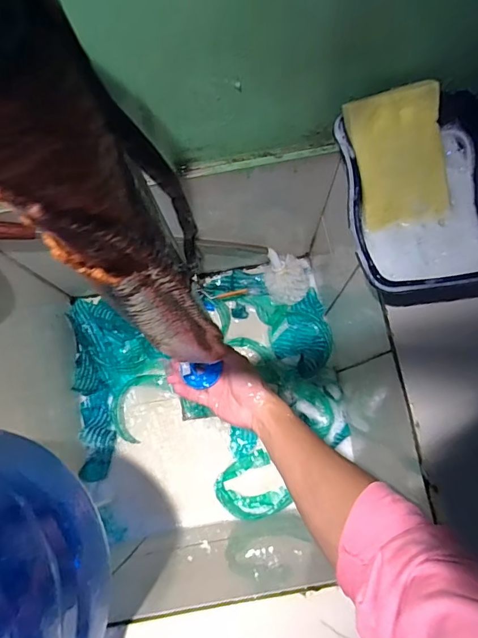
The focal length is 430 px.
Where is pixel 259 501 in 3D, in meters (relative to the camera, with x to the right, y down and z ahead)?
(0.037, 0.326, 0.773)

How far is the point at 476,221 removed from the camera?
464 millimetres

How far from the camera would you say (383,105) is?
42.5cm

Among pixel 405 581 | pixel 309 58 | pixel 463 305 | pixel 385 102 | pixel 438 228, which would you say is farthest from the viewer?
pixel 309 58

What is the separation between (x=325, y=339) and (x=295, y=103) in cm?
42.8

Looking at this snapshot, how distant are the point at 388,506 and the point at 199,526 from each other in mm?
489

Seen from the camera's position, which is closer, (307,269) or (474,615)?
(474,615)

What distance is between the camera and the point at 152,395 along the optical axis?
2.746 feet

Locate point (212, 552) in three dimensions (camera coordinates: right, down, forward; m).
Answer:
(-0.046, 0.408, 0.758)

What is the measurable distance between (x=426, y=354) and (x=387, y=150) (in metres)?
0.270

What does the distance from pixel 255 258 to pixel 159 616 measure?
599 mm

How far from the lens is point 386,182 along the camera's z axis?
17.71 inches

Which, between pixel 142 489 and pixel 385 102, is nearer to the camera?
pixel 385 102

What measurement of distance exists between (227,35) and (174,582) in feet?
3.088

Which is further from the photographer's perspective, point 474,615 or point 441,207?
point 441,207

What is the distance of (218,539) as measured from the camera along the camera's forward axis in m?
0.766

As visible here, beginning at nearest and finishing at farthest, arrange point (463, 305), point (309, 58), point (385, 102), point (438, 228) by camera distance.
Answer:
point (385, 102)
point (438, 228)
point (463, 305)
point (309, 58)

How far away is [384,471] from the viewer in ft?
2.503

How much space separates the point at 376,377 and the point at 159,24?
2.353 ft

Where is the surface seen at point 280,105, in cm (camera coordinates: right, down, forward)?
(7.5, -38.6, 78.3)

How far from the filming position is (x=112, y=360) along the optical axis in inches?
32.32

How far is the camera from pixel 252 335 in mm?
862

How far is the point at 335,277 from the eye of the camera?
0.826 m
